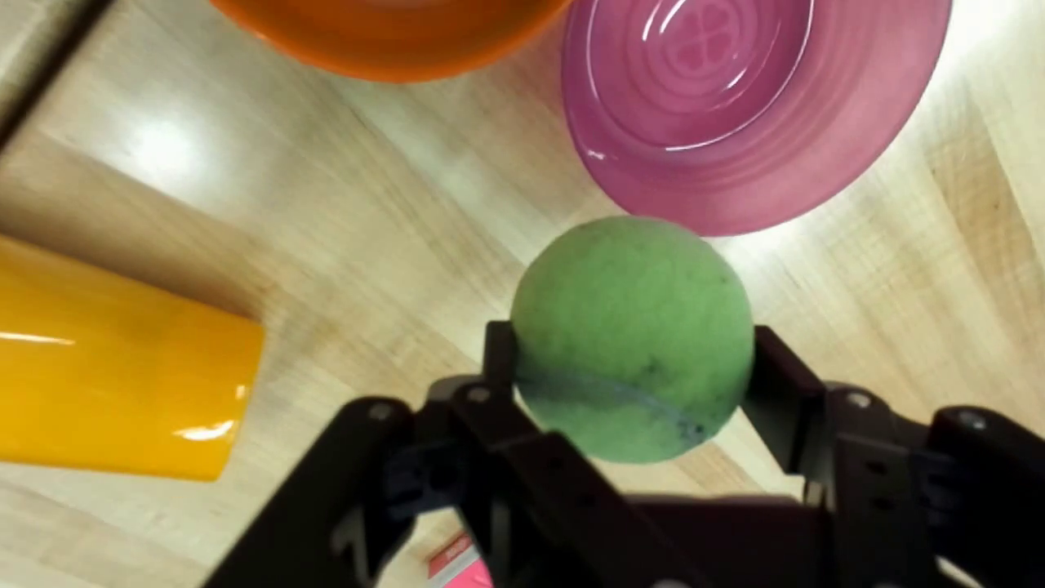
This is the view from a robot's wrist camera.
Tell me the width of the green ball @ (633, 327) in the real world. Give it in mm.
56
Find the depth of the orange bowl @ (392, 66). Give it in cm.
15.7
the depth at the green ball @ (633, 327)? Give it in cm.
12.9
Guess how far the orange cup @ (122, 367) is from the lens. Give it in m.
0.201
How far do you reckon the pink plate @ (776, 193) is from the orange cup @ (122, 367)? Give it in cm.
23.3
